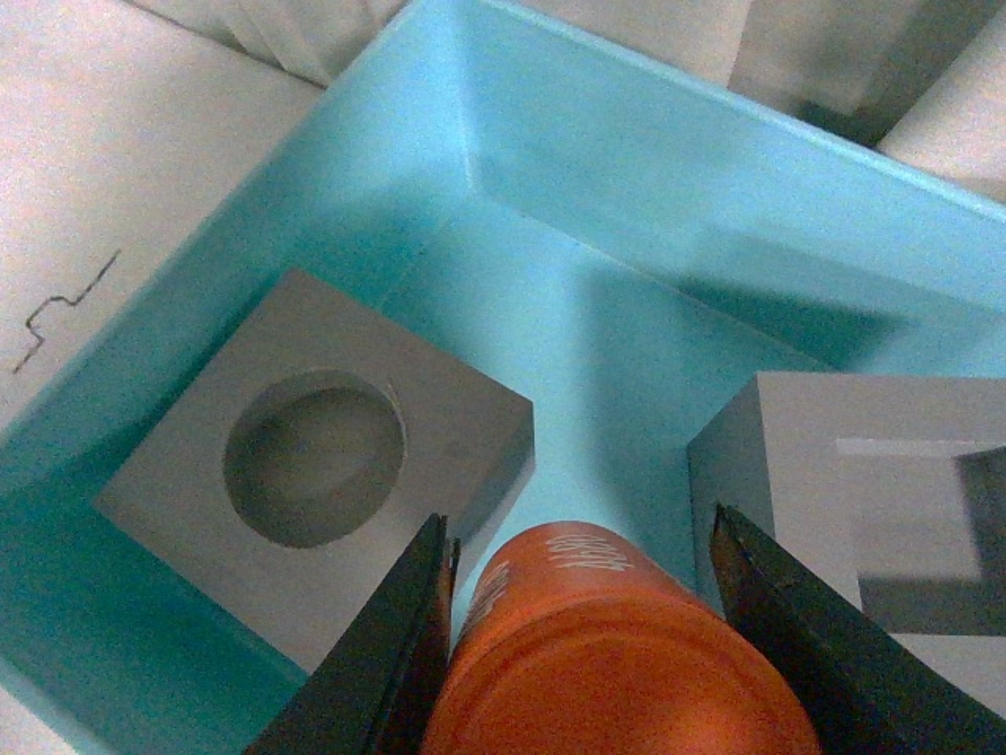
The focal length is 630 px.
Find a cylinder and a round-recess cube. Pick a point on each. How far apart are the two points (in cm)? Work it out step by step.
Cylinder: at (605, 677), depth ~ 6.9 cm
Round-recess cube: at (315, 472), depth ~ 18.4 cm
Difference across the image ~ 6.7 cm
Depth difference = 18.4 - 6.9 = 11.5 cm
Distance = sqrt(difference across the image**2 + depth difference**2) = sqrt(6.7**2 + 11.5**2) = 13.3 cm
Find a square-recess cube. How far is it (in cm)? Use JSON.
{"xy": [881, 519], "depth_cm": 17.0}
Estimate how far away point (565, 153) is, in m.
0.245
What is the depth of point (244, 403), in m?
0.184
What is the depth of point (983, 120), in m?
0.169
